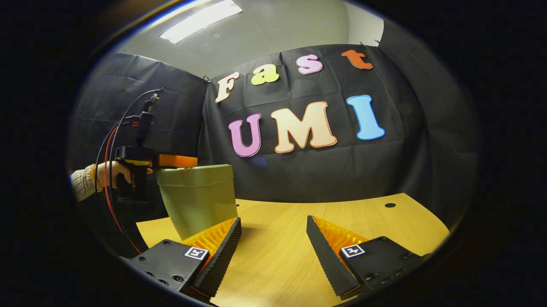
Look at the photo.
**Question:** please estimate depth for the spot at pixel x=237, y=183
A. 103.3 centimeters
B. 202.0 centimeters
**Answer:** A

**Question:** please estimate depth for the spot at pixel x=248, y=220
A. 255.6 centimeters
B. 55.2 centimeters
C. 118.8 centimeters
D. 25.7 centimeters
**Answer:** B

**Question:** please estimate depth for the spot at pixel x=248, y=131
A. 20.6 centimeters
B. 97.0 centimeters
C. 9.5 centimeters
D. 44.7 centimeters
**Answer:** B

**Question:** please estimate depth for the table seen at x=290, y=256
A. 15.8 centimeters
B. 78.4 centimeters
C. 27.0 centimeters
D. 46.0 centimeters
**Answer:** C

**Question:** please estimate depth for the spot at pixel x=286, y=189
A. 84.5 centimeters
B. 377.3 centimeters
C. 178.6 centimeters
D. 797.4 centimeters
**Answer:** A

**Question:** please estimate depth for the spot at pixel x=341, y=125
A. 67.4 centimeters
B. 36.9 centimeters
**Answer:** A

